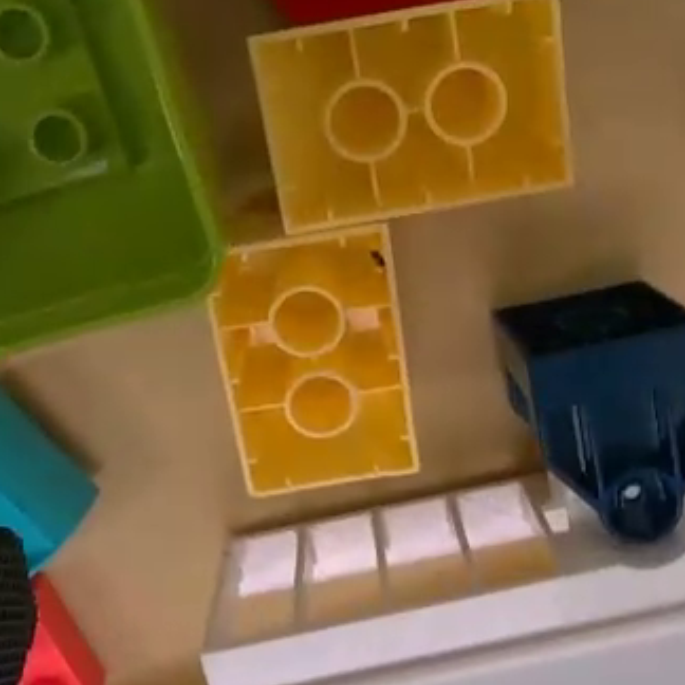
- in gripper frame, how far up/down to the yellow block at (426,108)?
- Up 3.8 cm.
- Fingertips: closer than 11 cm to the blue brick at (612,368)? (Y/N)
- Y.
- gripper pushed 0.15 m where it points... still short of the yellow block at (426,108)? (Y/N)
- N.
